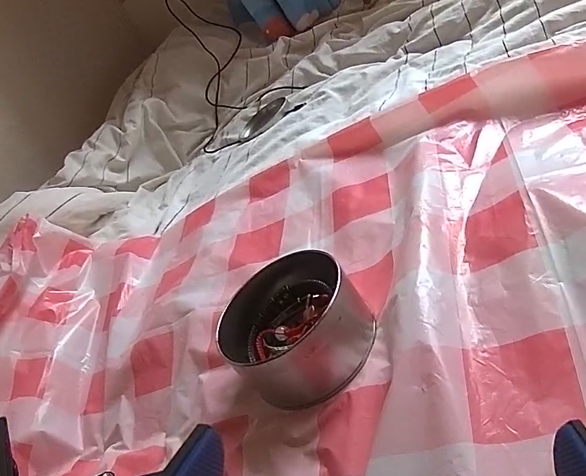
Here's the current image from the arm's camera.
Comparing the surface at x=345, y=449 with the surface at x=173, y=419, the object at greater depth is the surface at x=173, y=419.
In terms of distance to the camera, between the surface at x=488, y=372 and the surface at x=418, y=265 the larger belongs to the surface at x=418, y=265.
Looking through the camera, the surface at x=550, y=204 is about 23.9 centimetres away.
The scene depth at the surface at x=336, y=134 is 47.7 centimetres.
The estimated distance from the surface at x=173, y=419 to the surface at x=550, y=204 is 32.8 centimetres.
The distance from the camera to the surface at x=567, y=108 is 31.0 centimetres.
